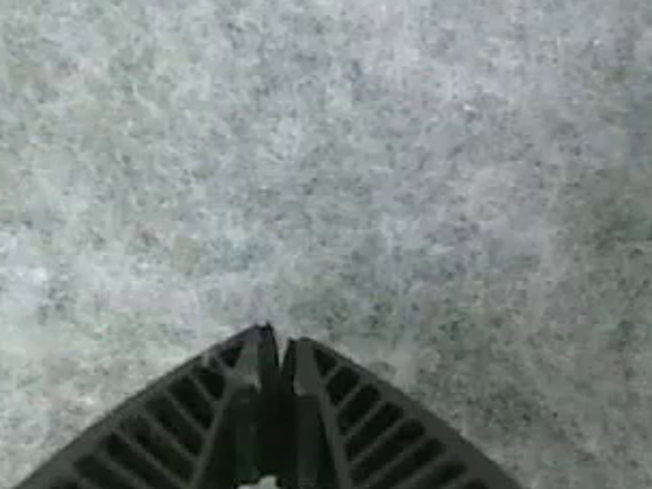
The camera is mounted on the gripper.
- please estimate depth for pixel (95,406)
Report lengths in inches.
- About 5.4 inches.
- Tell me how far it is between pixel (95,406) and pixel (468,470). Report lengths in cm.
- About 6.1 centimeters, straight-line.
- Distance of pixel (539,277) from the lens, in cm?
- Roughly 14.0 centimeters from the viewpoint.
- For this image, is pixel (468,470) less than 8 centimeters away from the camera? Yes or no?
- No.
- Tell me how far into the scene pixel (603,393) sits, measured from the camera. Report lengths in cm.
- It's about 13.8 centimeters away.
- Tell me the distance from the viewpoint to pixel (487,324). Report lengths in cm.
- Somewhere near 13.9 centimeters.
